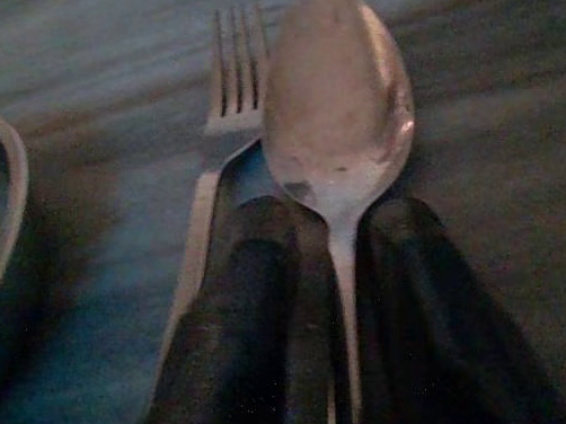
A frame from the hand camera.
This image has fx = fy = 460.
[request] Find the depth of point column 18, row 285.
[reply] 10.7 cm
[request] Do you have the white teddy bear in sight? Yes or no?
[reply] no
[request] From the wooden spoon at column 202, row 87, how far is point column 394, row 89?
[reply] not visible
